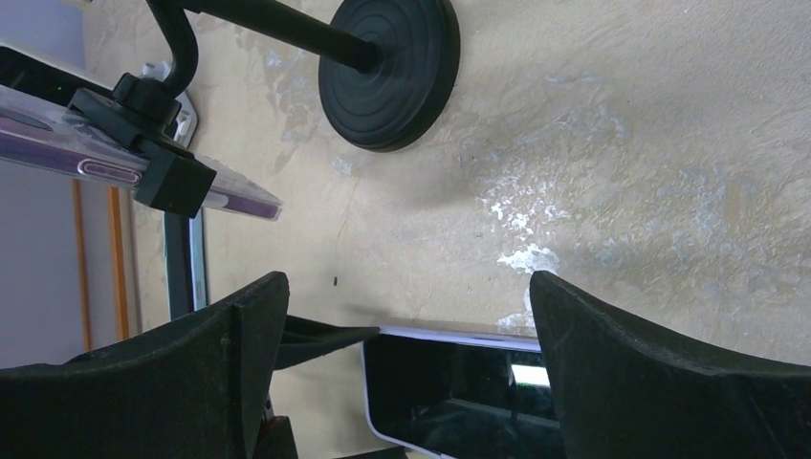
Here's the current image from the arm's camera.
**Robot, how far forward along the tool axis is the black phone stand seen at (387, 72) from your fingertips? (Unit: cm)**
15.6 centimetres along the approach axis.

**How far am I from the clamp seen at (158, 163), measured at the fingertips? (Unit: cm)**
The fingertips are 10.9 centimetres from the clamp seen at (158, 163).

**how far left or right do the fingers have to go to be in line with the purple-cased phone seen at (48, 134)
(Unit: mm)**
Roughly 121 millimetres to the left for the purple-cased phone seen at (48, 134).

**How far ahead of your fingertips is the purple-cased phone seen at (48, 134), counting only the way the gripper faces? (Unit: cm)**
It's 3.2 centimetres.

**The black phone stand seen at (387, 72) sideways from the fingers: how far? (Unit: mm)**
About 14 millimetres to the left, I think.

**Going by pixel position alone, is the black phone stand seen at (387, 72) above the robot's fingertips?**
Yes.

